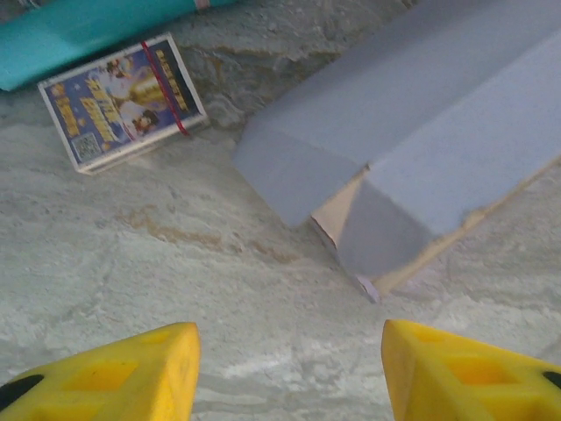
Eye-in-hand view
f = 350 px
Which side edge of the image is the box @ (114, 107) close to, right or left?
left
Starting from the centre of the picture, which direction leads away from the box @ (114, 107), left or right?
right
